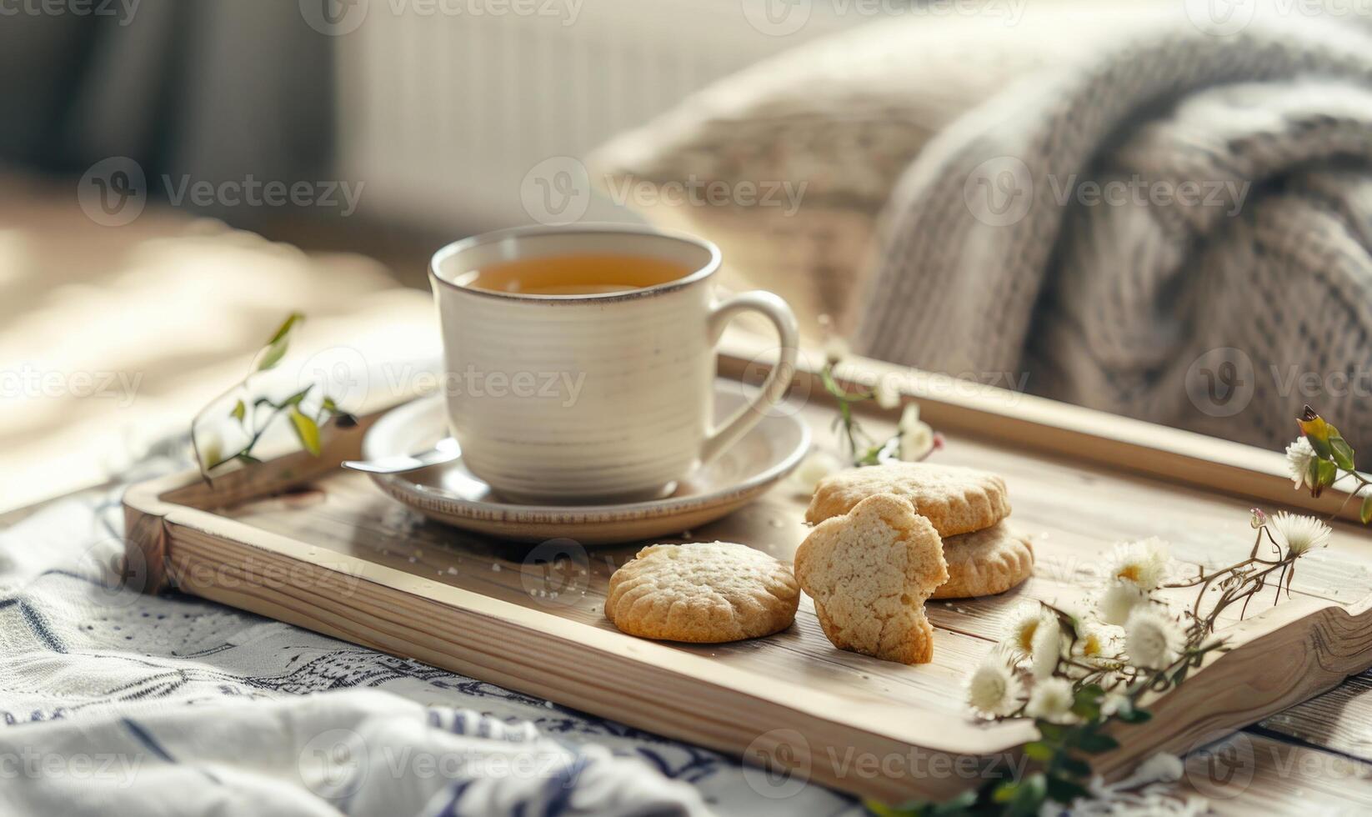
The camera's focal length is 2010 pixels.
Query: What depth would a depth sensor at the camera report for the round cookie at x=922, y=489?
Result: 0.642 meters
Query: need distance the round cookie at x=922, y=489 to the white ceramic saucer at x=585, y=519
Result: 0.114 meters
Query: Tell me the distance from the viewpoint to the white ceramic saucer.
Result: 0.672 meters
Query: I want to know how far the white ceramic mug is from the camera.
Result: 0.681 meters
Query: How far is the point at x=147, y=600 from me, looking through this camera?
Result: 0.703 meters
